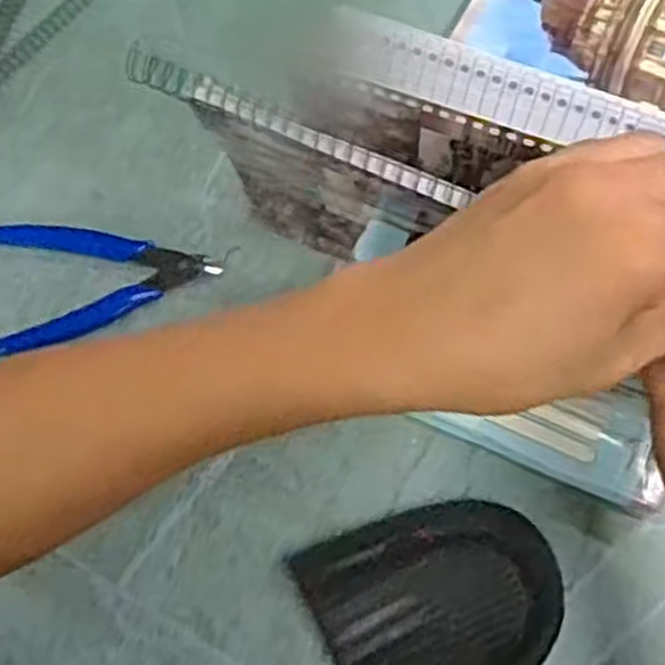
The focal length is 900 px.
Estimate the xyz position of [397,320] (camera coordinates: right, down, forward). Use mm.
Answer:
(18, -4, 251)

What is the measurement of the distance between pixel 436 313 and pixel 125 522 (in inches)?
10.52

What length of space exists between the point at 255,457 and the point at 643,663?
0.20 meters

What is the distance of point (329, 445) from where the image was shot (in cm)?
45.9

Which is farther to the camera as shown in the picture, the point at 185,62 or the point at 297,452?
the point at 185,62

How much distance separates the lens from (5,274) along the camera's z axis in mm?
495

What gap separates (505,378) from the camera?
251 mm

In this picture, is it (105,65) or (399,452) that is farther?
(105,65)

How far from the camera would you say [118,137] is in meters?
0.52

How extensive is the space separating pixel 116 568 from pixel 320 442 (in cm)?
11.5

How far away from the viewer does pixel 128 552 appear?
45.7 cm

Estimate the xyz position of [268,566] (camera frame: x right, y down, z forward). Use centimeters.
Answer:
(-3.1, 11.1, 45.1)

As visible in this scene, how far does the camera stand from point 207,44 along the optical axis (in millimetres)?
550

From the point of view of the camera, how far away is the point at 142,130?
527 millimetres

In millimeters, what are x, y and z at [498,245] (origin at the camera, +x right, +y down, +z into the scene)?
(45, -24, 242)

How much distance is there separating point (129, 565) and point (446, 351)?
0.877ft

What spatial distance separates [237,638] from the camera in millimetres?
444

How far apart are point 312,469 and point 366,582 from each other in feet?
0.20

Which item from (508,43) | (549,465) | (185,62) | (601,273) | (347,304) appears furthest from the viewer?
(185,62)

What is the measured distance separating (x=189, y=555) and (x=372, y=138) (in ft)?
0.75

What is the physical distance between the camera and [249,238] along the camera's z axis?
0.50 m

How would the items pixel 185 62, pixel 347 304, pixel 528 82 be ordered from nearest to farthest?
pixel 347 304 < pixel 528 82 < pixel 185 62

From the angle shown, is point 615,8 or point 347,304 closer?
point 347,304
